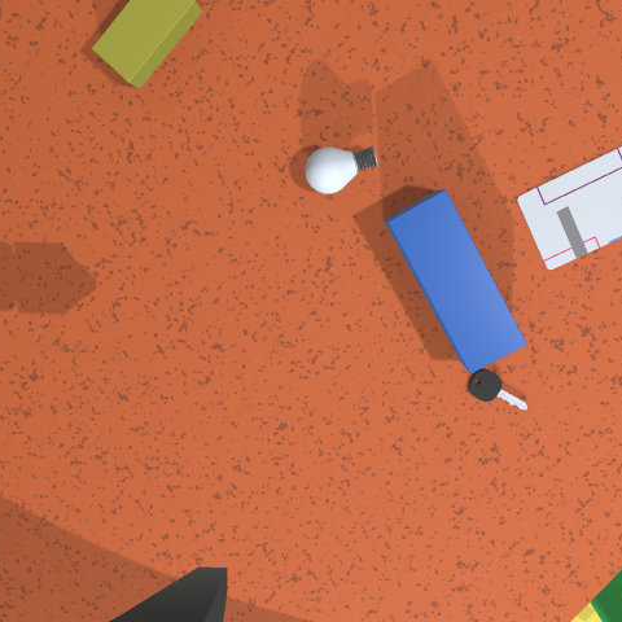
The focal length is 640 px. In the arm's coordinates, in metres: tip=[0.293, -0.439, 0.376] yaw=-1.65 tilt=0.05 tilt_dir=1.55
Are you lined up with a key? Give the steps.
Key: at (491, 389)
Going straight down, the gripper lands at: (361, 309)
Offset right in the picture ≈ 0.090 m
Offset up in the picture ≈ -0.052 m
Picture right, in the arm's axes = (cos(yaw), sin(yaw)) = (cos(-1.65), sin(-1.65)) = (-0.079, -0.997)
Picture up, in the arm's axes = (-sin(yaw), cos(yaw)) = (0.997, -0.079)
Move = offset right · picture right + offset up · picture up = 0.090 · (-0.079, -0.997) + (-0.052) · (0.997, -0.079) = (-0.059, -0.086) m
New position = tip + move = (0.293, -0.439) + (-0.059, -0.086) = (0.234, -0.525) m
Distance to move = √((-0.059)² + (-0.086)²) = 0.104 m
Lined up (within 0.02 m)? 0.104 ≥ 0.02, so no
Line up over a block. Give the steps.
Block: at (455, 280)
Going straight down, the gripper lands at: (361, 309)
Offset right in the picture ≈ 0.055 m
Offset up in the picture ≈ 0.025 m
Picture right, in the arm's axes = (cos(yaw), sin(yaw)) = (cos(-1.65), sin(-1.65)) = (-0.079, -0.997)
Picture up, in the arm's axes = (-sin(yaw), cos(yaw)) = (0.997, -0.079)
Move = offset right · picture right + offset up · picture up = 0.055 · (-0.079, -0.997) + 0.025 · (0.997, -0.079) = (0.021, -0.057) m
New position = tip + move = (0.293, -0.439) + (0.021, -0.057) = (0.314, -0.496) m
Distance to move = √(0.021² + (-0.057)²) = 0.061 m
Lined up before moving (within 0.02 m)? 0.061 ≥ 0.02, so no
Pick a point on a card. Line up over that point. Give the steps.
Card: at (594, 205)
Going straight down, the gripper lands at: (361, 309)
Offset right in the picture ≈ 0.149 m
Offset up in the picture ≈ 0.073 m
Picture right, in the arm's axes = (cos(yaw), sin(yaw)) = (cos(-1.65), sin(-1.65)) = (-0.079, -0.997)
Picture up, in the arm's axes = (-sin(yaw), cos(yaw)) = (0.997, -0.079)
Move = offset right · picture right + offset up · picture up = 0.149 · (-0.079, -0.997) + 0.073 · (0.997, -0.079) = (0.061, -0.154) m
New position = tip + move = (0.293, -0.439) + (0.061, -0.154) = (0.354, -0.593) m
Distance to move = √(0.061² + (-0.154)²) = 0.166 m
Lined up before moving (within 0.02 m)? 0.166 ≥ 0.02, so no
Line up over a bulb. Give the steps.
Bulb: at (336, 167)
Going straight down, the gripper lands at: (361, 309)
Offset right in the picture ≈ -0.019 m
Offset up in the picture ≈ 0.093 m
Picture right, in the arm's axes = (cos(yaw), sin(yaw)) = (cos(-1.65), sin(-1.65)) = (-0.079, -0.997)
Picture up, in the arm's axes = (-sin(yaw), cos(yaw)) = (0.997, -0.079)
Move = offset right · picture right + offset up · picture up = -0.019 · (-0.079, -0.997) + 0.093 · (0.997, -0.079) = (0.094, 0.012) m
New position = tip + move = (0.293, -0.439) + (0.094, 0.012) = (0.387, -0.427) m
Distance to move = √(0.094² + 0.012²) = 0.095 m
Lined up before moving (within 0.02 m)? 0.095 ≥ 0.02, so no
